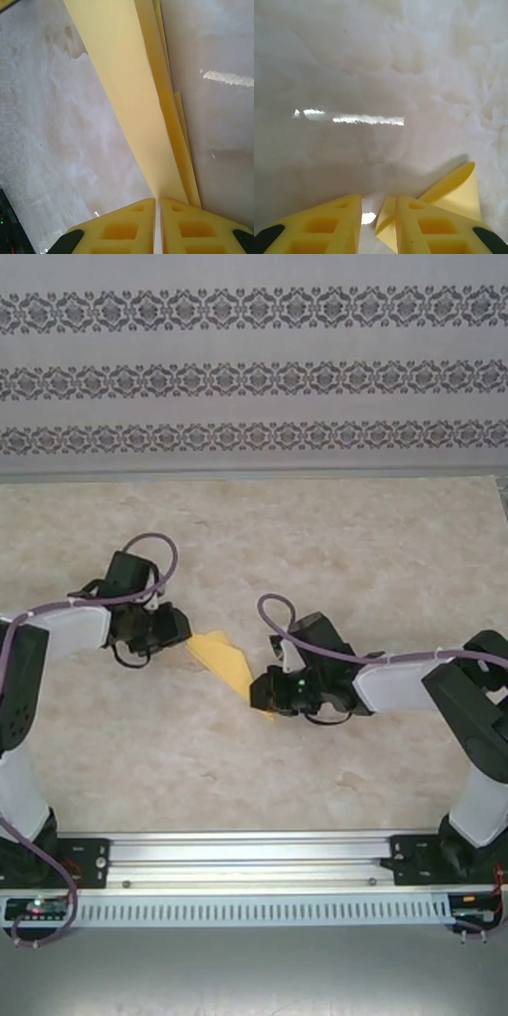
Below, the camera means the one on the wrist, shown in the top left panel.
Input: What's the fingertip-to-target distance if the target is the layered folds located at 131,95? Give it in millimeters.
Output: 51 millimeters
